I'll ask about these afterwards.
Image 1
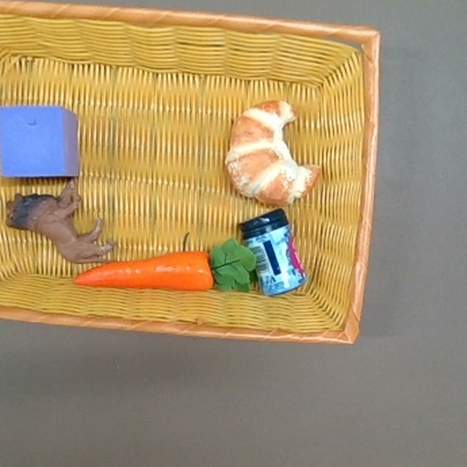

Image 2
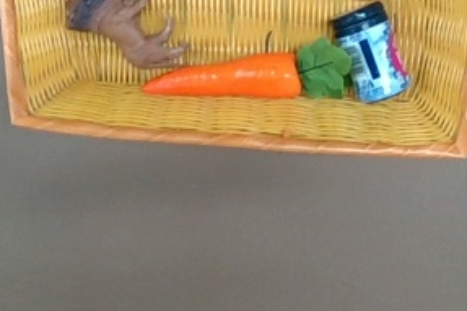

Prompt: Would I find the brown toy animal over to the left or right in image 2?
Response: left

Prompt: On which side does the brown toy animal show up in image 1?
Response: left

